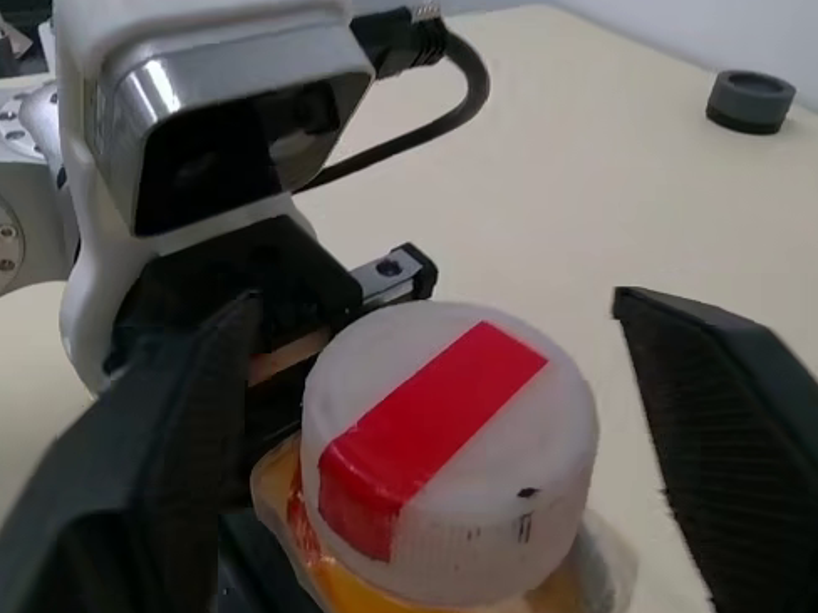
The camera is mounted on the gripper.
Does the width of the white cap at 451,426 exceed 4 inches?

No.

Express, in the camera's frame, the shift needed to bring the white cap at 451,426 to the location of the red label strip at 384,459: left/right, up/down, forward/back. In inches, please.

0.4 to the left, then 0.1 down, then 0.2 back

